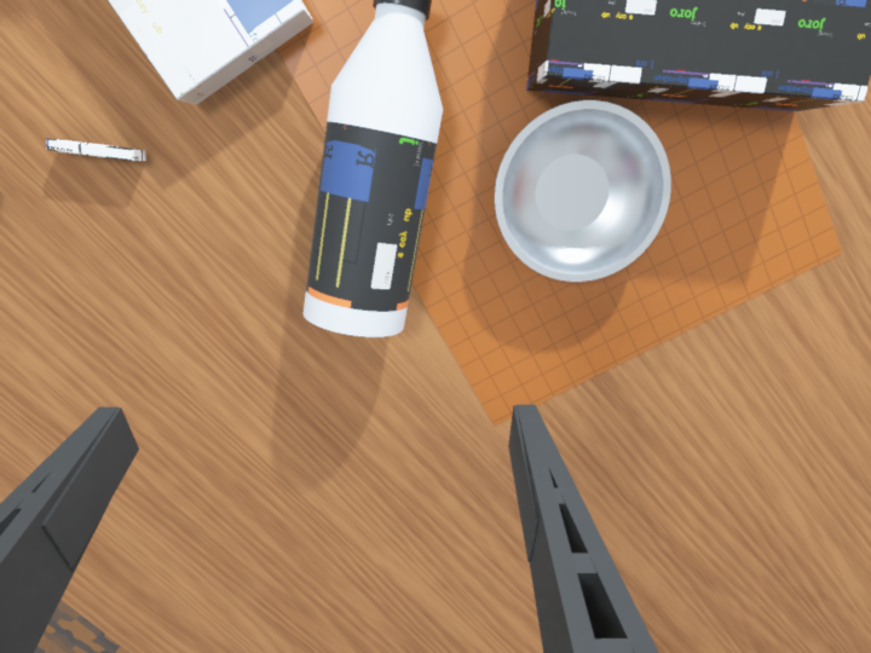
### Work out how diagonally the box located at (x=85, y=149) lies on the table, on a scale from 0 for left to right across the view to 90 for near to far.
about 7 degrees

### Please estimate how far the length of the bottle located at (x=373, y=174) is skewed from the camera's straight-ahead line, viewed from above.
about 13 degrees

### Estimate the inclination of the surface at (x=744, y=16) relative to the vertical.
about 90 degrees

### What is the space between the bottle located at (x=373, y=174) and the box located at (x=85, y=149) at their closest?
about 113 mm

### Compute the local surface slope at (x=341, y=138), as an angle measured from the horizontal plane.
about 37 degrees

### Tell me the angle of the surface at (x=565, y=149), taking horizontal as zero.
about 22 degrees

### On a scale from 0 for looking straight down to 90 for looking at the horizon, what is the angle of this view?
about 17 degrees

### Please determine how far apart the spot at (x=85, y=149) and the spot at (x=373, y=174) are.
about 179 mm

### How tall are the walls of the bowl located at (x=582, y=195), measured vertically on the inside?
about 24 mm

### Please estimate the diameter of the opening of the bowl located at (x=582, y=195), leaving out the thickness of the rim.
about 94 mm

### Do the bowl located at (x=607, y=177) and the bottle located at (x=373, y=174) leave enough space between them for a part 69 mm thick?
no

